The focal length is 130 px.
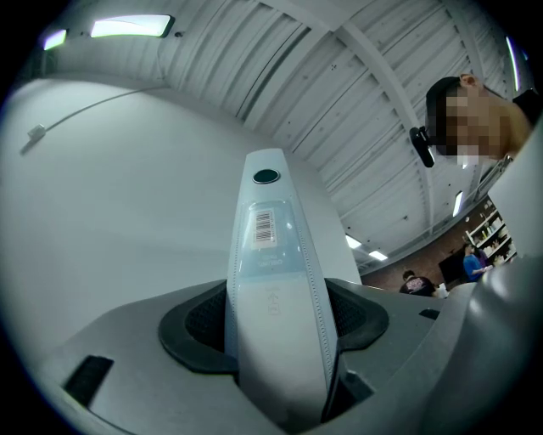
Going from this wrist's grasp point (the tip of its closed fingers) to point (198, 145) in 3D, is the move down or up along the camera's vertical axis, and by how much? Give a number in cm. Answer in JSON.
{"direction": "up", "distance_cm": 40.6}

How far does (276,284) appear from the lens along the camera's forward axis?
9.1cm

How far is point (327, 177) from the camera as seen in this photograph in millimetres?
1615

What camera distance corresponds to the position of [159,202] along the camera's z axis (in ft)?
0.98

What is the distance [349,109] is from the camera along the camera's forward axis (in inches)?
38.29

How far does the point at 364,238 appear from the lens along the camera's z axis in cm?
278.2

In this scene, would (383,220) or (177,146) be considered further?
(383,220)

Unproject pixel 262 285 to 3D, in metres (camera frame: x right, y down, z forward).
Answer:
(-0.009, 0.053, 0.092)

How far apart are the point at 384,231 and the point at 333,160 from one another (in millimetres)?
2518

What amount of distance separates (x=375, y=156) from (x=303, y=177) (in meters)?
1.17

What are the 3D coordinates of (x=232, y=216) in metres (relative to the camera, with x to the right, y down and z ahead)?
(-0.145, -0.004, 0.432)

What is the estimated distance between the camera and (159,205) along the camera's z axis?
0.30 m

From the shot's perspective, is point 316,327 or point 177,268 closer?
point 316,327

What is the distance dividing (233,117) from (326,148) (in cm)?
104.7

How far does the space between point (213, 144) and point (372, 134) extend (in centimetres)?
167.6

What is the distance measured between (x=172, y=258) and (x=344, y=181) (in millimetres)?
1962

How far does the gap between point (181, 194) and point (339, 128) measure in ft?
5.12

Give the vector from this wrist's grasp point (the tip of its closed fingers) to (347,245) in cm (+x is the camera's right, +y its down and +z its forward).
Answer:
(52.9, 15.0, 74.1)

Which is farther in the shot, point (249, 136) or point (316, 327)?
point (249, 136)

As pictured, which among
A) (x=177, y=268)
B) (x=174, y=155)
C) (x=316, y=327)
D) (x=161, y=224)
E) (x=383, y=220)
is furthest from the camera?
(x=383, y=220)

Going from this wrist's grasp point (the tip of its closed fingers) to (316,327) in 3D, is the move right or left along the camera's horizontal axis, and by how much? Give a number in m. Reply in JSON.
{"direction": "right", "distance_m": 0.021}

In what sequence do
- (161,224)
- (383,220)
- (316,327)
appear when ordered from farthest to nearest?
(383,220), (161,224), (316,327)

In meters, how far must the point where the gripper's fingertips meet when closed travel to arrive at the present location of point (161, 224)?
0.35

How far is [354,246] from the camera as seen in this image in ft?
7.14

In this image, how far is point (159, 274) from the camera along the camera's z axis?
0.22m

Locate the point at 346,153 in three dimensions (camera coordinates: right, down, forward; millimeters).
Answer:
(884, -779, 1344)

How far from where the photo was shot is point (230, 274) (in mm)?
100
